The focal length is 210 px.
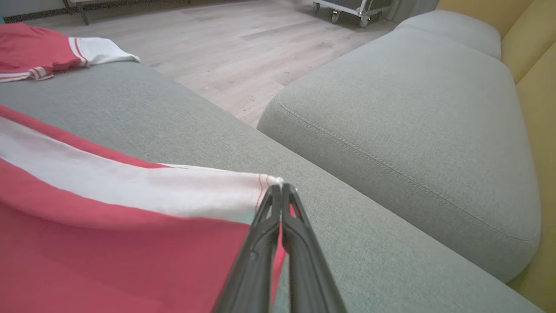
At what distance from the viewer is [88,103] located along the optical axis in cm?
29.5

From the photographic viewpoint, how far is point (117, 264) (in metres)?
0.14

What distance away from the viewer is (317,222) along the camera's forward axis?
0.22 m

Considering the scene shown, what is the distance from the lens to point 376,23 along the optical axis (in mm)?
2435

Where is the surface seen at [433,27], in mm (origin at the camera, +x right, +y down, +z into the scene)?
(843, -793, 1118)

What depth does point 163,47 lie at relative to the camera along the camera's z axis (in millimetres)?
1322

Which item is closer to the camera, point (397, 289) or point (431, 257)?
point (397, 289)

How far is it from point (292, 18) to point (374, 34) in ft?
2.80

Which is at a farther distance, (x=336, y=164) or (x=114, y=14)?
(x=114, y=14)

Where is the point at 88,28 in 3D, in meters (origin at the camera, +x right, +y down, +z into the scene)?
(-1.290, -0.984, 1.377)

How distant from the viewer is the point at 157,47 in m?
1.31

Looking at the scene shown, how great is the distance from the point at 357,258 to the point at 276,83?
1.15 meters

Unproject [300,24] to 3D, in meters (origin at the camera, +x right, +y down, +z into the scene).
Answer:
(0.212, -1.413, 1.997)

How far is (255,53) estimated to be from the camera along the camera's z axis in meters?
1.43

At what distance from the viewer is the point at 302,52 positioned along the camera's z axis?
1.54 m

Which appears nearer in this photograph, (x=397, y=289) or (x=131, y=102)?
(x=397, y=289)

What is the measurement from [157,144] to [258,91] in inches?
37.02

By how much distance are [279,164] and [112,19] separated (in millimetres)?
2083

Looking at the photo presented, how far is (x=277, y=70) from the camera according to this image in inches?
51.06

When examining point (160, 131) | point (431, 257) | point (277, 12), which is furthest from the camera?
point (277, 12)

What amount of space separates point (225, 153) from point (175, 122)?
94 millimetres

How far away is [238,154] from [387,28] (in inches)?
115.83

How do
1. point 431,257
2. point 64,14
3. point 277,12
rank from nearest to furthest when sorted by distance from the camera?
point 431,257 → point 64,14 → point 277,12
